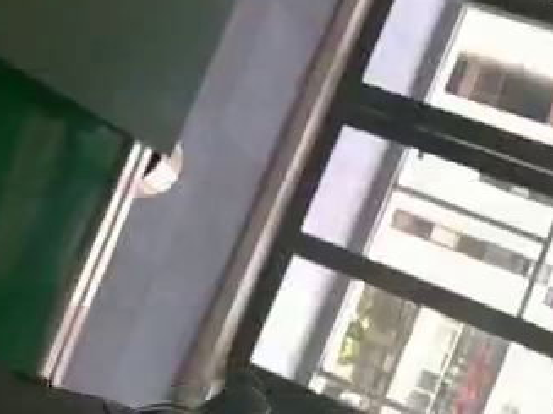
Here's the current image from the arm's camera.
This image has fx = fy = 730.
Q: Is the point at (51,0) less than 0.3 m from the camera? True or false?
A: False
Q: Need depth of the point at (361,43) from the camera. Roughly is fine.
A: 2.8 m
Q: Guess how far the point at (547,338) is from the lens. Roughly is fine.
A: 2.6 m
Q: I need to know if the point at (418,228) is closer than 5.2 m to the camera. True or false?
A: True
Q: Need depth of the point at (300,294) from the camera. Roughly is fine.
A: 2.9 m
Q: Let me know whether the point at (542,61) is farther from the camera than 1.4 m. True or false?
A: True
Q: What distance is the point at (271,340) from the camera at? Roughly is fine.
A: 2.8 m
